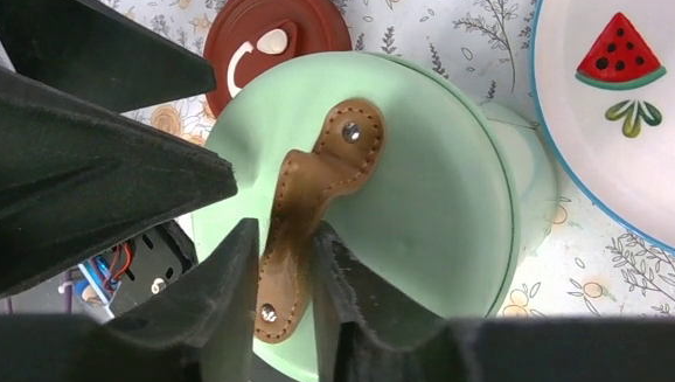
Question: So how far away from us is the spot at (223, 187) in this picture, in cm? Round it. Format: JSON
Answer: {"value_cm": 15}

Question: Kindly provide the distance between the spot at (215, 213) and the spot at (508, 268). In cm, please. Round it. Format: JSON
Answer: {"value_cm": 9}

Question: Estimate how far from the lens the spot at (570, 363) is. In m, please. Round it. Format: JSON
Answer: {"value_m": 0.03}

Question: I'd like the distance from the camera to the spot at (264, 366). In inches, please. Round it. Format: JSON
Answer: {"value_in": 15}

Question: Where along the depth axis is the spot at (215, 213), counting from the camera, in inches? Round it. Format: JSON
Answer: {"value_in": 7}

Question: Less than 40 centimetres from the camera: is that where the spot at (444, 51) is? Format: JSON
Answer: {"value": true}

